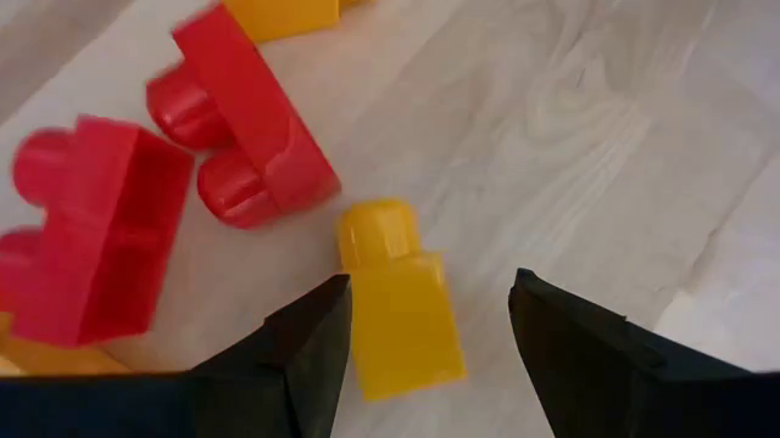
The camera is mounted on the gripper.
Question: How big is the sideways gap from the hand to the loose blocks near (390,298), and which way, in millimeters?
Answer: 11 millimeters left

